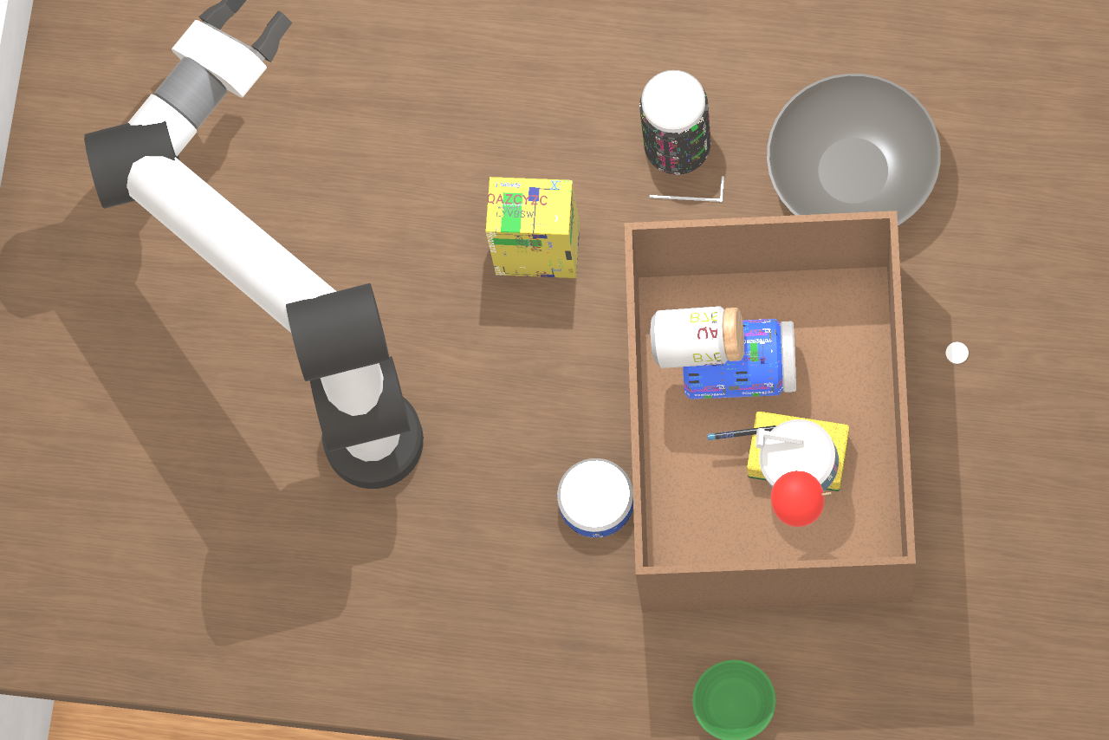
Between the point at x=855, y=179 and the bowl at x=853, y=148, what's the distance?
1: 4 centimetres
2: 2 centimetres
1: 4 centimetres

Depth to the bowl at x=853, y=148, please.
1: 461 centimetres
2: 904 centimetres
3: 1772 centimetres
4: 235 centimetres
1: 461 centimetres

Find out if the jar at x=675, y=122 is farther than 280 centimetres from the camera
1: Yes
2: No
1: Yes

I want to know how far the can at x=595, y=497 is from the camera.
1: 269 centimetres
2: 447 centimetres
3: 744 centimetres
2: 447 centimetres

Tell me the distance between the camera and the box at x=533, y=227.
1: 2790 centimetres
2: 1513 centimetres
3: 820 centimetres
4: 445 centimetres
4: 445 centimetres

